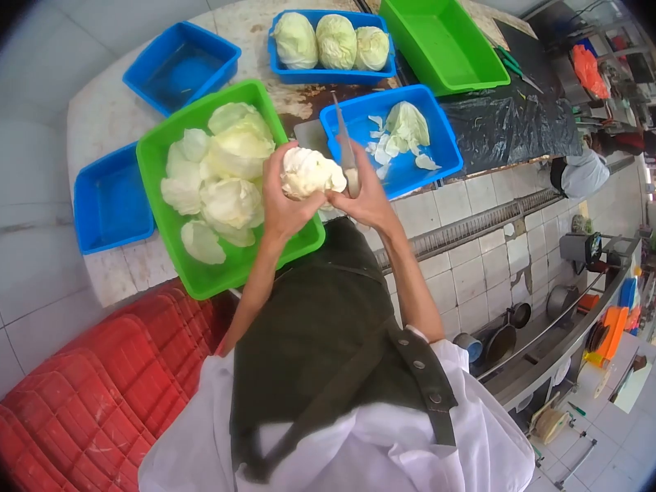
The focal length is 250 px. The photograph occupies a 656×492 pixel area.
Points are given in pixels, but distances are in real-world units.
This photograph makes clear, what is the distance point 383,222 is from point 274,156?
19.4cm

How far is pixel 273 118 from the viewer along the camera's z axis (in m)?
0.449

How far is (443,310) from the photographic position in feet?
5.389

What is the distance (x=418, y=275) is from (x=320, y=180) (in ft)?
0.739

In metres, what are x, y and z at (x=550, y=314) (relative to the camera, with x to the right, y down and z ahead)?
(2.183, 0.648, 1.685)

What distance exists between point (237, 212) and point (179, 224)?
0.147 meters

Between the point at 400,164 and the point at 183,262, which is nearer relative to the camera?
the point at 183,262

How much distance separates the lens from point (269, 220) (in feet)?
1.194

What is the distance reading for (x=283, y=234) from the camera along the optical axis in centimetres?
36.4

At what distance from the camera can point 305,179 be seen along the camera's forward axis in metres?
0.358

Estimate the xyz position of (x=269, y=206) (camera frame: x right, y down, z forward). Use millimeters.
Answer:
(-85, -59, 360)

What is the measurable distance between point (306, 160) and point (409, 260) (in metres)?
0.228

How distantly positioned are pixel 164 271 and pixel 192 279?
0.621 ft

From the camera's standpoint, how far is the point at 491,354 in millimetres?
1566

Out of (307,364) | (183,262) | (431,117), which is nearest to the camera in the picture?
(307,364)

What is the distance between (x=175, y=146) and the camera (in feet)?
1.605

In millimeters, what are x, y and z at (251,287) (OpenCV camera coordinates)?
(-122, 65, 384)

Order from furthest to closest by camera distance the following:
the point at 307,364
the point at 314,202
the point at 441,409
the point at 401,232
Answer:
the point at 401,232 → the point at 314,202 → the point at 307,364 → the point at 441,409

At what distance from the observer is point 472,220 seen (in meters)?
1.668

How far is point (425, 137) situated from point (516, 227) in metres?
1.744

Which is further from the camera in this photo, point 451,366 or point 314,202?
point 314,202

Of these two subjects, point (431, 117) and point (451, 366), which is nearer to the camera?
point (451, 366)

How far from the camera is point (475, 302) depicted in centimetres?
169.3
